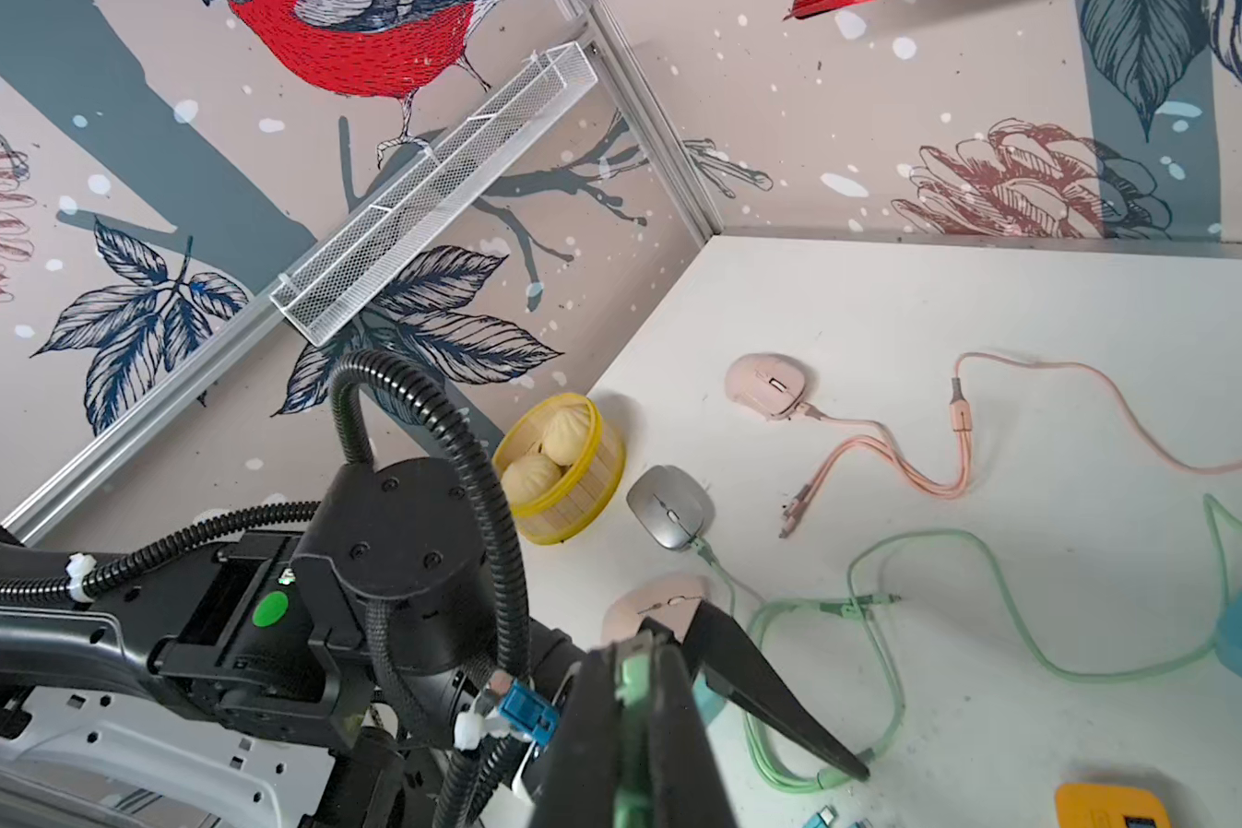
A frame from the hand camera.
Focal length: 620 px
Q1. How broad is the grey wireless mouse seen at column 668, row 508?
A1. About 3.5 inches.

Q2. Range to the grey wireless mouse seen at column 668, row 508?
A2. About 25.1 inches.

